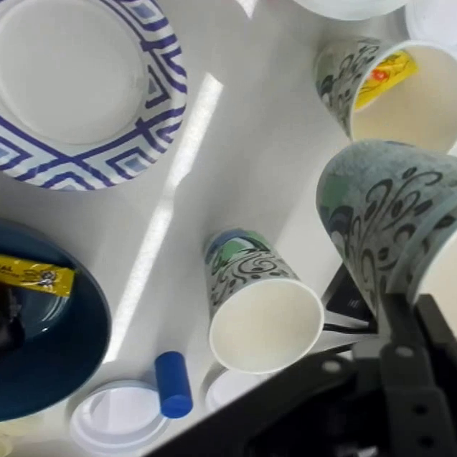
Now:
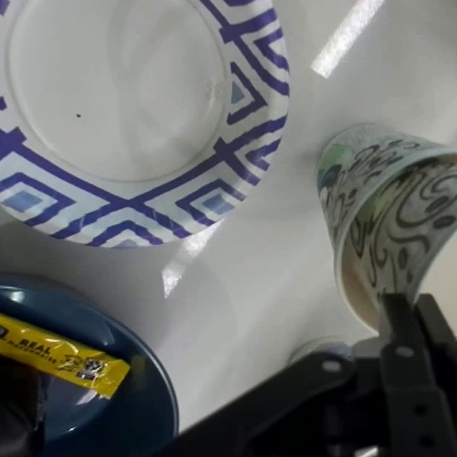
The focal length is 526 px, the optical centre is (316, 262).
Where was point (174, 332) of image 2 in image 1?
[104, 242]
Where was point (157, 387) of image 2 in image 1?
[87, 279]
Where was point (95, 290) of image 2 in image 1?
[33, 220]
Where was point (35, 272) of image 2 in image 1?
out of view
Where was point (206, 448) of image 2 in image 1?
on the gripper
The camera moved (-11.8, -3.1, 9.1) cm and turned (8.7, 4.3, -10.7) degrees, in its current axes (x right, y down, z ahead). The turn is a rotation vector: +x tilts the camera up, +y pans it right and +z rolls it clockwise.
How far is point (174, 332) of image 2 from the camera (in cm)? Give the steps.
Match in image 1: (104, 242)
Lens distortion: small
With the camera's turn undone = (104, 242) rotated by (-8.7, -4.3, 10.7) degrees = (57, 278)
Disparity in x = 57 - 174 = -117 px
Pixels from centre = 57 - 316 = -259 px
Depth = (focal length × move right - pixels from centre × move ahead) / disparity = (526 × (-11.8) - (-259) × 9.1) / (-117) = (-6206.8 - (-2356.9)) / (-117) = -3849.9 / (-117) = 32.9 cm
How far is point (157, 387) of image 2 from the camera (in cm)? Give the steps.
Match in image 1: (87, 279)
Lens distortion: small
With the camera's turn undone = (87, 279) rotated by (-8.7, -4.3, 10.7) degrees = (29, 313)
Disparity in x = 29 - 157 = -128 px
Pixels from centre = 29 - 316 = -287 px
Depth = (focal length × move right - pixels from centre × move ahead) / disparity = (526 × (-11.8) - (-287) × 9.1) / (-128) = (-6206.8 - (-2611.7)) / (-128) = -3595.1 / (-128) = 28.1 cm
